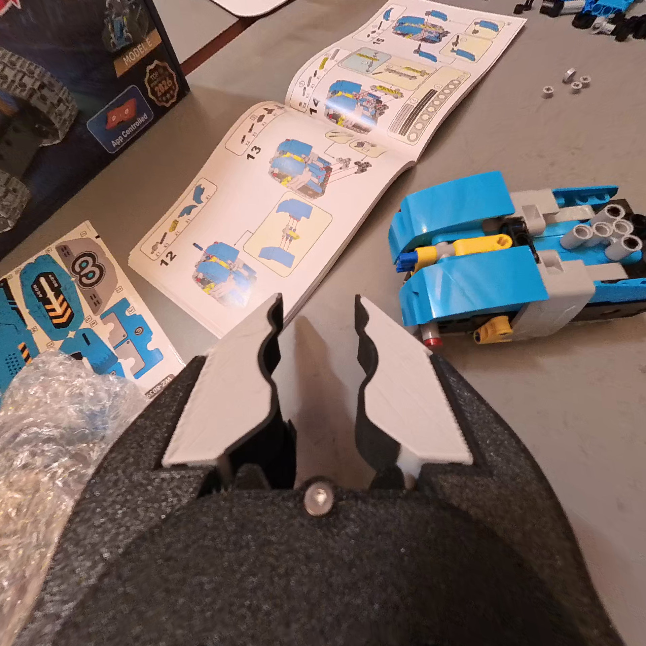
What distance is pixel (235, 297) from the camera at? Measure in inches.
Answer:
Close to 6.9 in.
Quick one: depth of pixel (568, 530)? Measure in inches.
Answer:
Somewhere near 2.0 in.
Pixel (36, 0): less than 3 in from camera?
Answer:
Nope
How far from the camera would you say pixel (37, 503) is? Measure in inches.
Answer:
That's 4.1 in.
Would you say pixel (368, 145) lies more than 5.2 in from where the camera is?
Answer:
Yep
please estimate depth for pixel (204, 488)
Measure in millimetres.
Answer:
The camera is 57 mm from pixel (204, 488).
